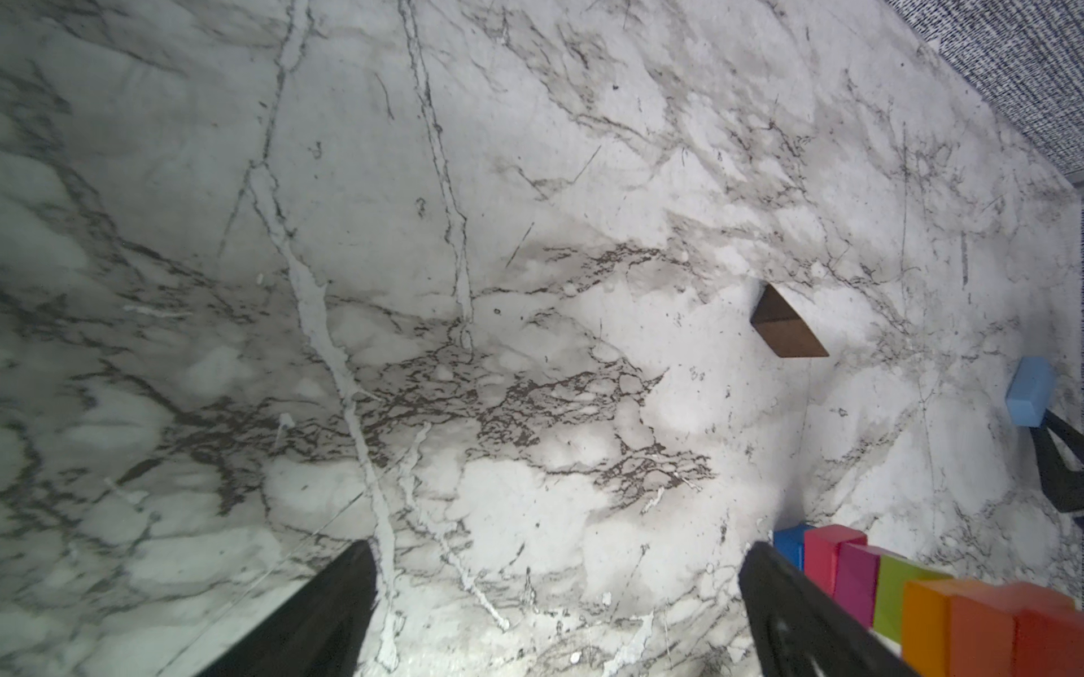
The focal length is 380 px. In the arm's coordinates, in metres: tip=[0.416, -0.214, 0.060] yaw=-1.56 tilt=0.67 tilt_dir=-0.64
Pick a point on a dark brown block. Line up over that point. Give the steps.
Dark brown block: at (781, 328)
Spot straight below the gripper: (492, 499)
Offset right in the picture ≈ 0.145 m
Offset up in the picture ≈ 0.064 m
Picture right, in the arm's axes = (cos(yaw), sin(yaw)) = (cos(-1.56), sin(-1.56)) = (0.011, -1.000)
Picture up, in the arm's axes = (-sin(yaw), cos(yaw)) = (1.000, 0.011)
Move = offset right * picture right + offset up * picture up = 0.145 * (0.011, -1.000) + 0.064 * (1.000, 0.011) = (0.066, -0.144) m
New position = tip + move = (0.416, -0.214) + (0.066, -0.144) = (0.482, -0.358) m
Length of the move = sqrt(0.066^2 + (-0.144)^2) = 0.158 m
Lined up to begin with (within 0.02 m)? 0.158 >= 0.02, so no
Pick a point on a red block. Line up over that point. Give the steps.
Red block: at (830, 537)
Spot straight below the gripper: (492, 499)
Offset right in the picture ≈ 0.164 m
Offset up in the picture ≈ -0.033 m
Picture right, in the arm's axes = (cos(yaw), sin(yaw)) = (cos(-1.56), sin(-1.56)) = (0.011, -1.000)
Picture up, in the arm's axes = (-sin(yaw), cos(yaw)) = (1.000, 0.011)
Move = offset right * picture right + offset up * picture up = 0.164 * (0.011, -1.000) + (-0.033) * (1.000, 0.011) = (-0.031, -0.164) m
New position = tip + move = (0.416, -0.214) + (-0.031, -0.164) = (0.385, -0.378) m
Length of the move = sqrt((-0.031)^2 + (-0.164)^2) = 0.167 m
Lined up to begin with (within 0.02 m)? 0.167 >= 0.02, so no
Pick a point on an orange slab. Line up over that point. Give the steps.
Orange slab: at (927, 596)
Spot straight below the gripper: (492, 499)
Offset right in the picture ≈ 0.147 m
Offset up in the picture ≈ -0.035 m
Picture right, in the arm's axes = (cos(yaw), sin(yaw)) = (cos(-1.56), sin(-1.56)) = (0.011, -1.000)
Picture up, in the arm's axes = (-sin(yaw), cos(yaw)) = (1.000, 0.011)
Move = offset right * picture right + offset up * picture up = 0.147 * (0.011, -1.000) + (-0.035) * (1.000, 0.011) = (-0.033, -0.147) m
New position = tip + move = (0.416, -0.214) + (-0.033, -0.147) = (0.383, -0.361) m
Length of the move = sqrt((-0.033)^2 + (-0.147)^2) = 0.151 m
Lined up to begin with (within 0.02 m)? 0.151 >= 0.02, so no
